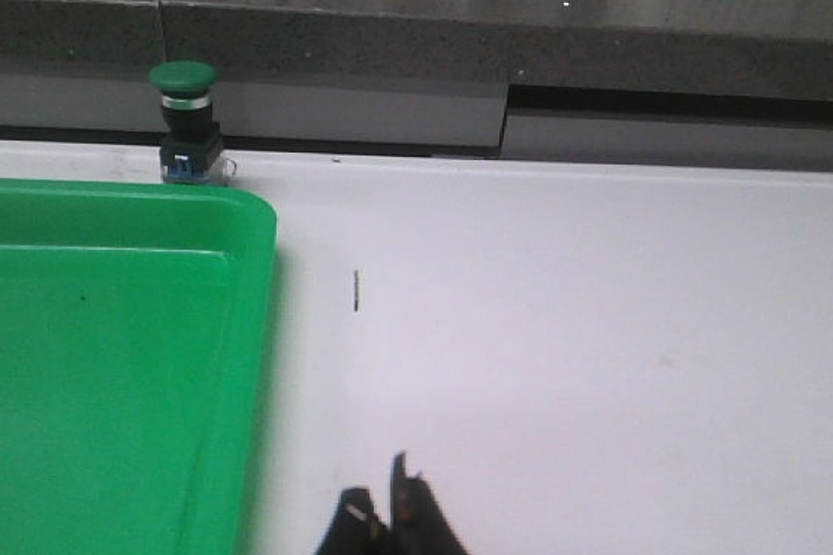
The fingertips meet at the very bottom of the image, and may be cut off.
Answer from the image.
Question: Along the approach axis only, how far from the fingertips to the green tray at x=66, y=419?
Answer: Approximately 6.5 inches

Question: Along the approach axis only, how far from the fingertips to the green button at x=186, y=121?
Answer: Approximately 13.0 inches

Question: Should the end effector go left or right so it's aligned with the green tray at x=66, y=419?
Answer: Left

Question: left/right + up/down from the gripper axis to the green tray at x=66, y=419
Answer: 5.0 inches left, 2.4 inches down

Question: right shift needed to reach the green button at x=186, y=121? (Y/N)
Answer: N

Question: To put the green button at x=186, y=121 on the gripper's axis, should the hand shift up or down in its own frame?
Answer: Up

